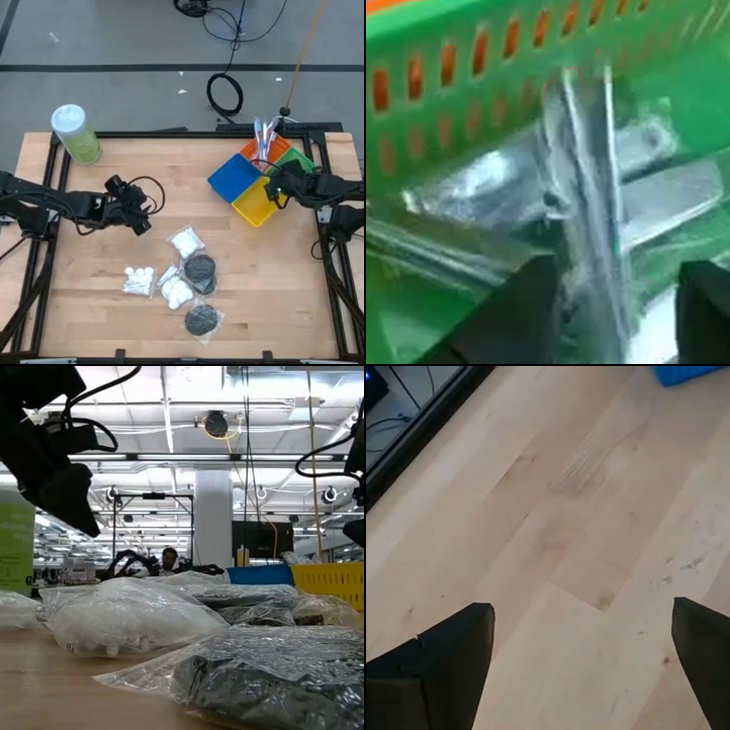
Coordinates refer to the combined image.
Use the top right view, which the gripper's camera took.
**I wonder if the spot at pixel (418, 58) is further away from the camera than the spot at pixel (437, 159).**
no

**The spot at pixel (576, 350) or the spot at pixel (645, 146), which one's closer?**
The spot at pixel (576, 350) is closer to the camera.

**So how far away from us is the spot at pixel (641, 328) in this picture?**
I'd estimate 15 centimeters.

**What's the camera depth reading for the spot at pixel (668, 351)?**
Roughly 15 centimeters.

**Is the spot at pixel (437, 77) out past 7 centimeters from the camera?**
yes

